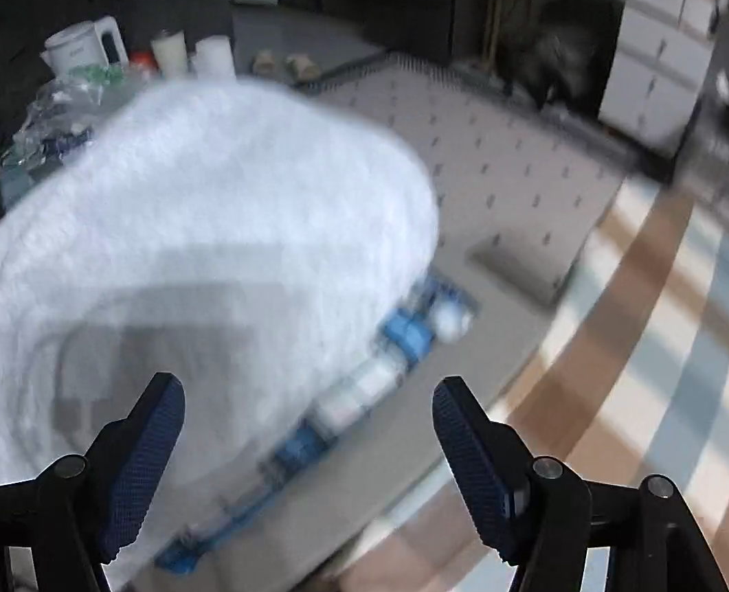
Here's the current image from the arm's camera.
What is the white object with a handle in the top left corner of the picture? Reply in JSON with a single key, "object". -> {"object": "electric kettle"}
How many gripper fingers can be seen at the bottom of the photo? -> There are two gripper fingers.
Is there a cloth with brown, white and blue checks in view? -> Yes, there is.
distance from camera to the spot at (365, 382), in inches? No need to be exact. Tell me briefly. -> Approximately 9 inches.
